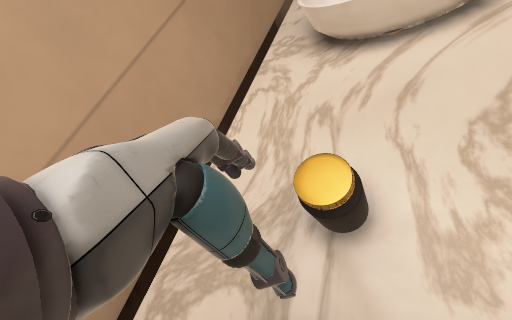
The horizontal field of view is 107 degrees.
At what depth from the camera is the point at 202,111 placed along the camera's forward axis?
631mm

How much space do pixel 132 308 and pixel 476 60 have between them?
1103 millimetres

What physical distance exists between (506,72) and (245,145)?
518 mm

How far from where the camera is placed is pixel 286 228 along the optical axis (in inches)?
14.70

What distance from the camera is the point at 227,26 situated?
0.681 meters

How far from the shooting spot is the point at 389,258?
0.273 metres

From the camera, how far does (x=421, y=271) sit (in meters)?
0.250

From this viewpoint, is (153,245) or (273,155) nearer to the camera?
(153,245)

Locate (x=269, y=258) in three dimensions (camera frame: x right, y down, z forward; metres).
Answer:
(0.010, 0.072, 0.138)

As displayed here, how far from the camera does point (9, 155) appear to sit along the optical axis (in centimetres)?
33.3

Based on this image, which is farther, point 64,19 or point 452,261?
point 64,19

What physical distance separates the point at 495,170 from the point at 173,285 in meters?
0.626

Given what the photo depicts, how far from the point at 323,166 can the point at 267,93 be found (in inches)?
17.58

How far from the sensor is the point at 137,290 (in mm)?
644

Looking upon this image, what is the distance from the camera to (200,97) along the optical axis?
621mm

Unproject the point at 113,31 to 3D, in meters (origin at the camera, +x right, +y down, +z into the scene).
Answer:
(-0.325, -0.293, 0.430)

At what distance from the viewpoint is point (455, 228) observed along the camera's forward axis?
0.253m

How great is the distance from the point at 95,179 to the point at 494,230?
39.9 cm

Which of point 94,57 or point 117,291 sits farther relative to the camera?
point 94,57

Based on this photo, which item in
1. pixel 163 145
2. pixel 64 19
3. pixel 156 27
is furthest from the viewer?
pixel 156 27

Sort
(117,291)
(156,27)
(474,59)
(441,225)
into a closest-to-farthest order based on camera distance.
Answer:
(117,291) → (441,225) → (474,59) → (156,27)

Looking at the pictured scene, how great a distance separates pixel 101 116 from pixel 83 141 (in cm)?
6.6

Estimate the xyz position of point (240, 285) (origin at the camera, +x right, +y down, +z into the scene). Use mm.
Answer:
(-30, 243, 365)
